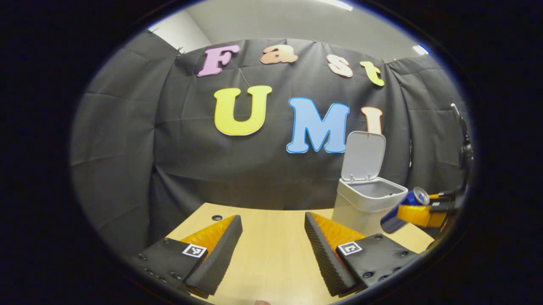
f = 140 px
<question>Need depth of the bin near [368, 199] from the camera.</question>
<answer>From the lens, the bin near [368, 199] is about 30.1 cm away.</answer>
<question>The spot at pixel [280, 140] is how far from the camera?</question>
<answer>The scene depth at the spot at pixel [280, 140] is 77.9 cm.</answer>
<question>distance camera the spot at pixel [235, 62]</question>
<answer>The spot at pixel [235, 62] appears at a camera distance of 74.9 cm.</answer>
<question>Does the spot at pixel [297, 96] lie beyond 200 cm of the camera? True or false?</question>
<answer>False.</answer>
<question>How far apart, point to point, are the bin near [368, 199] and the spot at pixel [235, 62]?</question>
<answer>The Euclidean distance from the bin near [368, 199] to the spot at pixel [235, 62] measures 115.8 cm.</answer>
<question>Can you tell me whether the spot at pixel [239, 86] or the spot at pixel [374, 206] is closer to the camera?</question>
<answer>From the camera's viewpoint, the closer of the spot at pixel [239, 86] and the spot at pixel [374, 206] is the spot at pixel [374, 206].</answer>
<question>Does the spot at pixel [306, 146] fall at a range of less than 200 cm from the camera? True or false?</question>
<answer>True.</answer>
